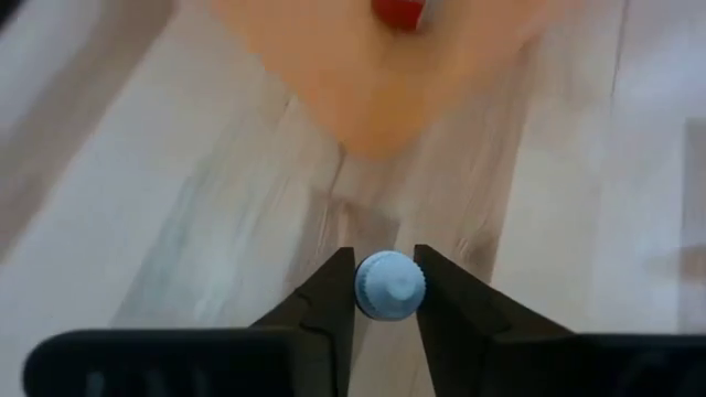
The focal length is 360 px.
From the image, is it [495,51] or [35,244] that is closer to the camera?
[35,244]

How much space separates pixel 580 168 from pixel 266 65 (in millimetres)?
161

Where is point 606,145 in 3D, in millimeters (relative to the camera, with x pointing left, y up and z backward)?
(-129, 29, -182)

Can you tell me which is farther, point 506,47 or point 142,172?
point 506,47

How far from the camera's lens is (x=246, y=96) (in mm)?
161

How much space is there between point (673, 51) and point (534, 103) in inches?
4.19

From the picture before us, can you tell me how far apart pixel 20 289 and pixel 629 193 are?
262mm

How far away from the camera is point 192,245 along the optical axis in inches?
5.46

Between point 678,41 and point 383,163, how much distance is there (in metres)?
0.20

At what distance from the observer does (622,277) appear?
0.16m

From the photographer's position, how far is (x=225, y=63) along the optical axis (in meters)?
0.16

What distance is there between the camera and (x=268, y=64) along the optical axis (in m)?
0.17

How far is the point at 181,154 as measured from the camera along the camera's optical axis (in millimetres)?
149

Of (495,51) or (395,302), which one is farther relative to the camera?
(495,51)

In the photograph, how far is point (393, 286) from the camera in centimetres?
8.4

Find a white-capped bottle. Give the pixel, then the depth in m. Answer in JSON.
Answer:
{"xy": [388, 286], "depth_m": 0.085}

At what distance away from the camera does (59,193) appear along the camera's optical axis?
137 millimetres

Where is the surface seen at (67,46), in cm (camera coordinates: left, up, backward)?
(12.7, 6.8, -15.6)
